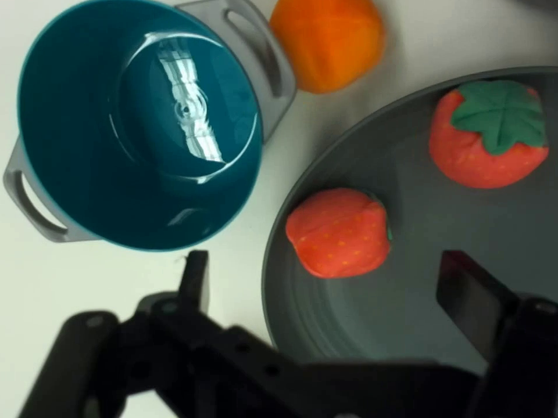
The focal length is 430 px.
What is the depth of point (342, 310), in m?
0.29
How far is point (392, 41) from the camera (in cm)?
22.9
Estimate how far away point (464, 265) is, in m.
0.14
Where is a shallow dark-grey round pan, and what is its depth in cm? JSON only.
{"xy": [528, 227], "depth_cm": 24.6}
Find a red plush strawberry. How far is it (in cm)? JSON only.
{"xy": [486, 140], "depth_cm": 18.5}
